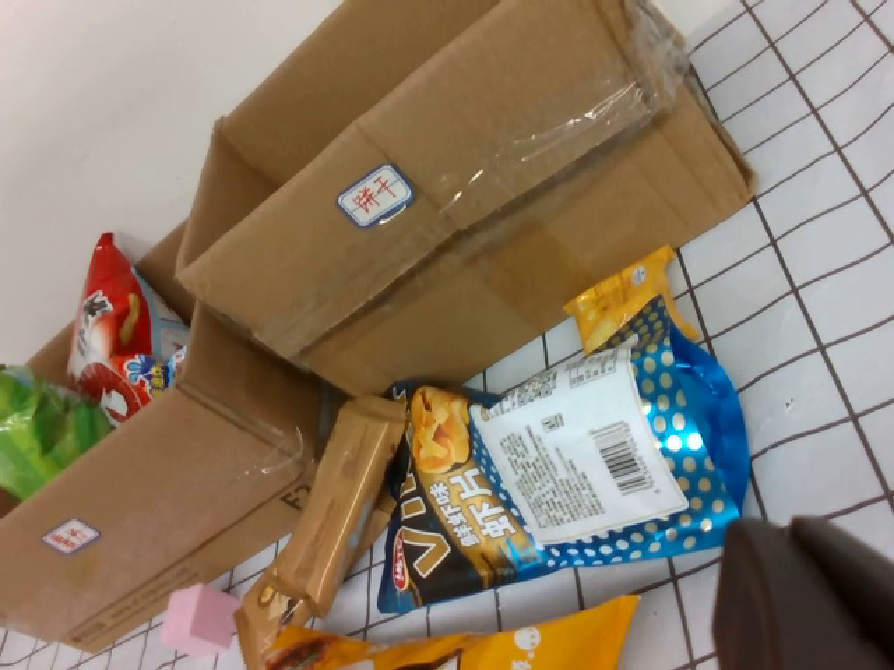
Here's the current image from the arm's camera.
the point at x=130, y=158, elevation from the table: 20.5 cm
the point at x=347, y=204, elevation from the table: 15.9 cm
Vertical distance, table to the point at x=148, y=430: 13.8 cm
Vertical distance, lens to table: 32.9 cm
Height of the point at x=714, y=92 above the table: 0.0 cm
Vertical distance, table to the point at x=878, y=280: 0.0 cm
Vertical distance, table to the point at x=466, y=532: 2.4 cm
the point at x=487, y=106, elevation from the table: 15.3 cm
